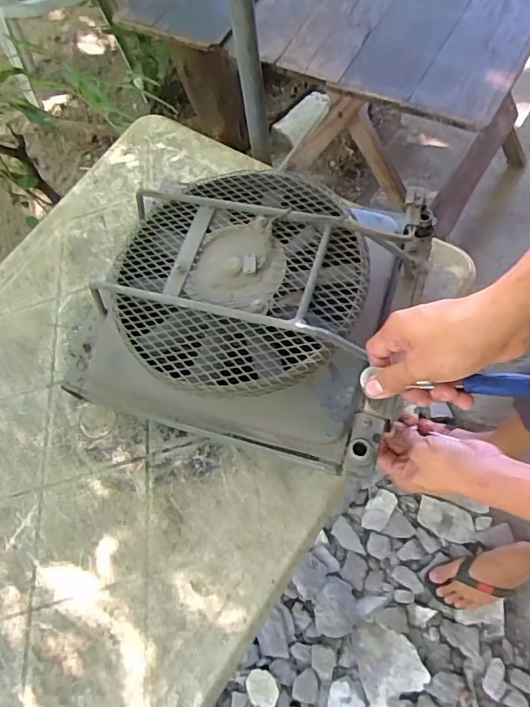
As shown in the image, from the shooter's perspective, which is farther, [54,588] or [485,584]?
[485,584]

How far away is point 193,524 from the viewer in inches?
22.94

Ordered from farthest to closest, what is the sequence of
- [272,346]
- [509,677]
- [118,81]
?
1. [118,81]
2. [509,677]
3. [272,346]

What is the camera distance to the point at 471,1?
0.719 meters

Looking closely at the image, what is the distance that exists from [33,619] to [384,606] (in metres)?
0.851

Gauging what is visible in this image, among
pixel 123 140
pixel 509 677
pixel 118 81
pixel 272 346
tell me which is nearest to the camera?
pixel 272 346

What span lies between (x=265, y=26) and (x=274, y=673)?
1.271 metres

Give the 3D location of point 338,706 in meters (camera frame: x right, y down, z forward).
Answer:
(0.160, 0.771, 1.110)

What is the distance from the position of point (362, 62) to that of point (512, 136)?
935 millimetres

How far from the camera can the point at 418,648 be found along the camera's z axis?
1.129 meters

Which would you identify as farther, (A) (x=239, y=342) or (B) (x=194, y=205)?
(B) (x=194, y=205)

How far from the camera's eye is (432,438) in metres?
0.527

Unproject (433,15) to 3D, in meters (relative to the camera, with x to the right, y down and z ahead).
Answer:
(0.239, -0.479, 0.719)

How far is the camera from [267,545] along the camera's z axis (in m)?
0.562

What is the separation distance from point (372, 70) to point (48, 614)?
0.794 meters

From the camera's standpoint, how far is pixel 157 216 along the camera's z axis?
0.580 m

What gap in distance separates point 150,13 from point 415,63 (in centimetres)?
44.4

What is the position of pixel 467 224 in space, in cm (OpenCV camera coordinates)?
(57.2, -36.5, 143.6)

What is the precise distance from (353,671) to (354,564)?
22.1 cm

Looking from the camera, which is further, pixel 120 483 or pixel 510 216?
pixel 510 216

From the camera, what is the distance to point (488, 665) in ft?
3.611

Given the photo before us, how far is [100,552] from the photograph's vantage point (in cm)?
58.5

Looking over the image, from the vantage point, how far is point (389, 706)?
3.578 feet
